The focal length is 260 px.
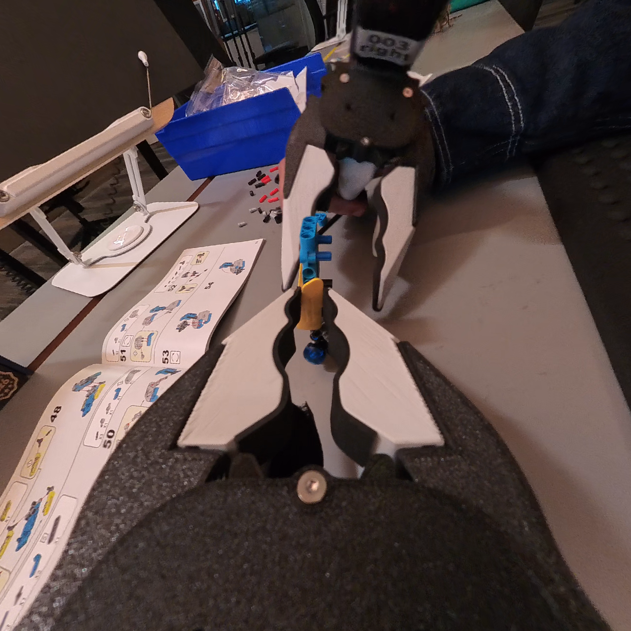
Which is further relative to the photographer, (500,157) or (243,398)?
(500,157)

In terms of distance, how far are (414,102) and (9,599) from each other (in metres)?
0.402

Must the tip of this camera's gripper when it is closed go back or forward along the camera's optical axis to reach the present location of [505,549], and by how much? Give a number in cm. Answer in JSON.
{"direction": "back", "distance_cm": 10.9}

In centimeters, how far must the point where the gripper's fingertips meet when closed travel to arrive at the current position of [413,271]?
12.4

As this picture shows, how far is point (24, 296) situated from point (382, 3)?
2.919 meters

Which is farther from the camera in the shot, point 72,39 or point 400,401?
point 72,39

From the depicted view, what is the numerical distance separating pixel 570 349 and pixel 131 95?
20.77 inches

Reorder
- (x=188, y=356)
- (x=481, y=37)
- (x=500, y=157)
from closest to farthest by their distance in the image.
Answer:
1. (x=188, y=356)
2. (x=500, y=157)
3. (x=481, y=37)

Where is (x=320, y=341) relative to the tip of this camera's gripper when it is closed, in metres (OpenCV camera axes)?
(0.003, 0.030, 0.008)

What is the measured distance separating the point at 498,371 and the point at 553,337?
0.044 meters

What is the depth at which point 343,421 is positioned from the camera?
0.235 feet

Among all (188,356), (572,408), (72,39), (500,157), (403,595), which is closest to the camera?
(403,595)

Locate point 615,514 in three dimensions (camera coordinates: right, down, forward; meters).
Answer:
(0.133, 0.088, 0.117)

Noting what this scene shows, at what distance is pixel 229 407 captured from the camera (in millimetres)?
71

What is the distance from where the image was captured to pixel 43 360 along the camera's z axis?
30.4 centimetres

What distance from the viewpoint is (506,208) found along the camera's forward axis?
0.832 feet

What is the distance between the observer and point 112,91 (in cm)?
32.4

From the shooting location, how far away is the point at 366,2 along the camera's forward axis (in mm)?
128

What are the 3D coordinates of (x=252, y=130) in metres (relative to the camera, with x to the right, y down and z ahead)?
(-0.105, -0.306, 0.439)

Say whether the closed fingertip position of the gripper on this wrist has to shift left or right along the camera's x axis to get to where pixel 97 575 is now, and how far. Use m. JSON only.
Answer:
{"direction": "left", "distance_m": 0.034}

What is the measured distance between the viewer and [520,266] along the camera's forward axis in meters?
0.210

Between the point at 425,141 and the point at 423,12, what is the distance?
6.9 centimetres

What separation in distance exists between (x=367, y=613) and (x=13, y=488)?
0.297 m

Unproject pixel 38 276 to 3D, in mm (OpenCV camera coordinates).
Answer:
(-1501, -209, 1434)

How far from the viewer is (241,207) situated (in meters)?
0.410

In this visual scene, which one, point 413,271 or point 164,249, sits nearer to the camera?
point 413,271

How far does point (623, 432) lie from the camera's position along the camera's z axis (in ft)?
0.437
